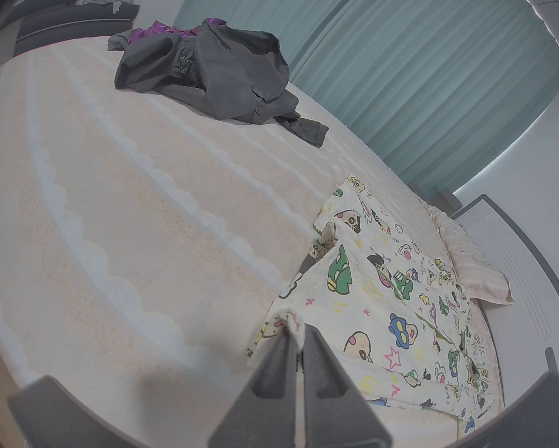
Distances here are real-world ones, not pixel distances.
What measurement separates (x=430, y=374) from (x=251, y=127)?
43.2 centimetres

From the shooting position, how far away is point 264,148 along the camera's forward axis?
255 mm

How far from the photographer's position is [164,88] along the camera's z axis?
20.6cm

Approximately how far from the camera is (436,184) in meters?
1.29

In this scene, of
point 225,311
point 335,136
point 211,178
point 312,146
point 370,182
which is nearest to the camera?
point 225,311

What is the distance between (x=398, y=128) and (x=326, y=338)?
1642 millimetres

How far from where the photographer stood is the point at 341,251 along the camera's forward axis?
0.550 ft

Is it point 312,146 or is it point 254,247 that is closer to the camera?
point 254,247

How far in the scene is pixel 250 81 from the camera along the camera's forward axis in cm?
27.8

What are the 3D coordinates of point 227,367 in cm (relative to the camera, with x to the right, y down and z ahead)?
(-3.0, 7.7, 8.1)

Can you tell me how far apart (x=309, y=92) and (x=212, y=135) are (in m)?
1.47

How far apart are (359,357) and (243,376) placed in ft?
0.30

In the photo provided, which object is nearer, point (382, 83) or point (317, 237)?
point (317, 237)

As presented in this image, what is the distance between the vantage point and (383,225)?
29.8 cm

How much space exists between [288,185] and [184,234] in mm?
141

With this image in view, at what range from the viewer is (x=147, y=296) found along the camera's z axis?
0.08 meters

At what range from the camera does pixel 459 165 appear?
1107 millimetres

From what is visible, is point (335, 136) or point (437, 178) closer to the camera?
point (335, 136)

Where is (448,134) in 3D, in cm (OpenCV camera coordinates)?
(135.2, -76.5, 101.9)

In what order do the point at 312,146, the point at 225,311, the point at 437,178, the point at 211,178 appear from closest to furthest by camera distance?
the point at 225,311
the point at 211,178
the point at 312,146
the point at 437,178

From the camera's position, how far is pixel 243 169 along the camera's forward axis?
200 millimetres

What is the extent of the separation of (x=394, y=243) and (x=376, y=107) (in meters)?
1.41

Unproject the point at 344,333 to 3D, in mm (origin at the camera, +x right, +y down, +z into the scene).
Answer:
(50, 87, 123)
